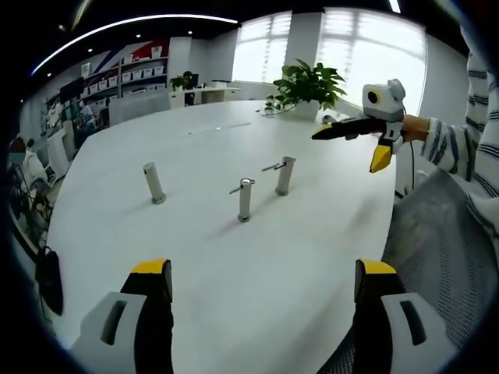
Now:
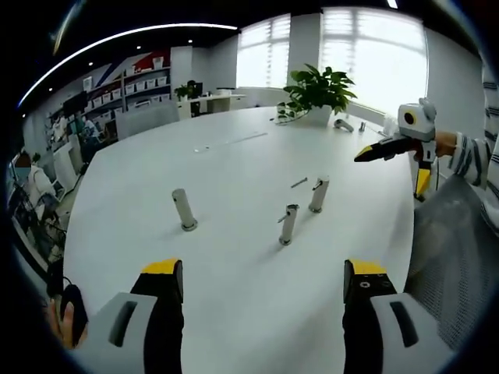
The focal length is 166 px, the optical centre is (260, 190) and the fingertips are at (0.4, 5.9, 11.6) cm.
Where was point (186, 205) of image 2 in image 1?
[156, 180]
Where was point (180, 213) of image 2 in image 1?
[150, 187]
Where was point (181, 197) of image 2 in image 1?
[151, 171]
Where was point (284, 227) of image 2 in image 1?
[240, 203]
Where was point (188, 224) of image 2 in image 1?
[157, 198]
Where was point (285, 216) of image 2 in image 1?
[238, 188]
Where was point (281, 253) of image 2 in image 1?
[238, 229]
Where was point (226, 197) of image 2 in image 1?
[197, 176]
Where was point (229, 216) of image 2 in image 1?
[196, 193]
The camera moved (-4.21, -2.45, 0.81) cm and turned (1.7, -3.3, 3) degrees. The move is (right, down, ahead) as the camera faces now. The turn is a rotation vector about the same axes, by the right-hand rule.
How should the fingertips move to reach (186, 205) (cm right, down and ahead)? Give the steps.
Same point in image 1: (156, 180)
Lens distortion: too large to triangulate
Estimated depth ≈ 21.4 cm
Right of the camera ≈ -10.2 cm
Down from the camera ≈ 2.1 cm
Offset = (right, down, depth) - fingertips = (-10.2, 2.1, 21.4) - (0.4, 5.9, 11.6) = (-10.6, -3.8, 9.8) cm
Between the fingers? no
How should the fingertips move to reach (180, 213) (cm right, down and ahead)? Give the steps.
Same point in image 1: (150, 187)
Lens distortion: too large to triangulate
Estimated depth ≈ 21.4 cm
Right of the camera ≈ -11.3 cm
Down from the camera ≈ 3.3 cm
Offset = (right, down, depth) - fingertips = (-11.3, 3.3, 21.4) - (0.4, 5.9, 11.6) = (-11.7, -2.6, 9.8) cm
Between the fingers? no
